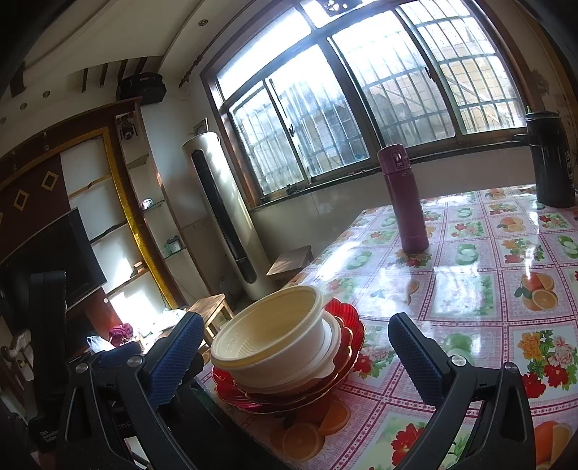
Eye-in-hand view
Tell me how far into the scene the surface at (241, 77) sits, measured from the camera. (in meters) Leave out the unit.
1.71
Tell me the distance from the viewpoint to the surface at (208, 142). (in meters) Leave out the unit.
1.76
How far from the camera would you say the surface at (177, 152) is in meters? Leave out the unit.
1.90
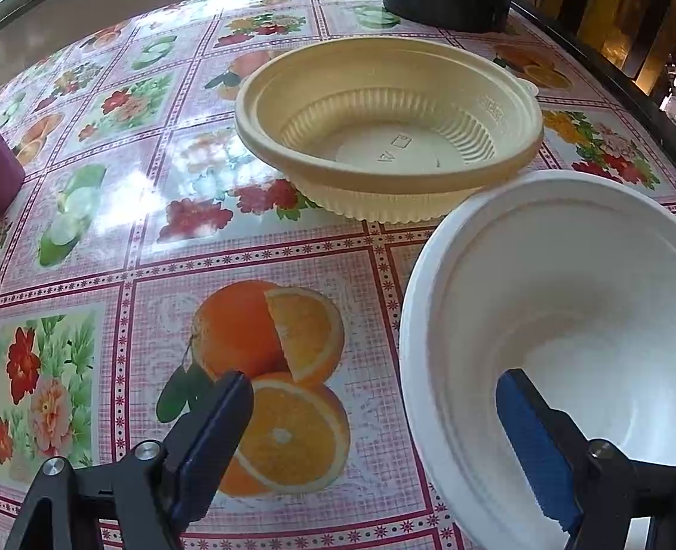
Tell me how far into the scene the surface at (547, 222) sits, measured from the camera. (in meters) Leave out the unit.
0.12
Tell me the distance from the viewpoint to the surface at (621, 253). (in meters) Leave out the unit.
0.12
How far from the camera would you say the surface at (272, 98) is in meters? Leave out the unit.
0.17
